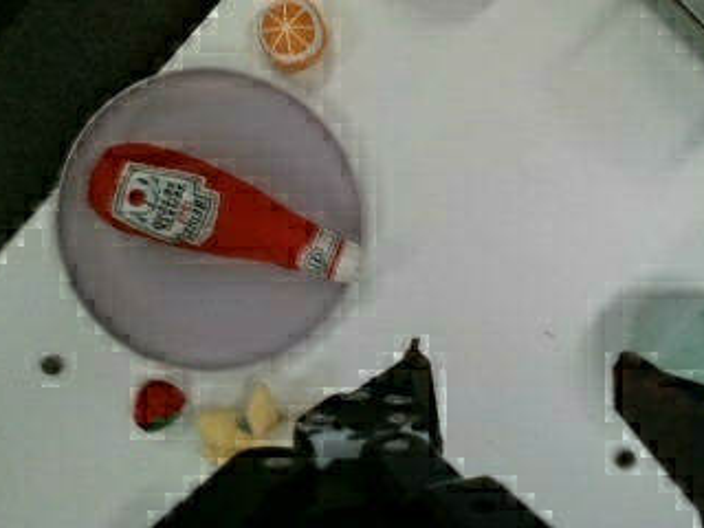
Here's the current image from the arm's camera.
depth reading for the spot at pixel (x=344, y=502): 4.1 inches
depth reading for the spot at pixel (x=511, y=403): 21.7 inches
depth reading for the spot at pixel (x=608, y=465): 21.5 inches
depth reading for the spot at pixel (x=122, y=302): 22.1 inches
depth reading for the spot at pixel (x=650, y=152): 21.4 inches
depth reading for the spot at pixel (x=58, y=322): 22.6 inches
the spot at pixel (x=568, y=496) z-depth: 21.6 inches
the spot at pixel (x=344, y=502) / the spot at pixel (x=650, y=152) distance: 20.5 inches
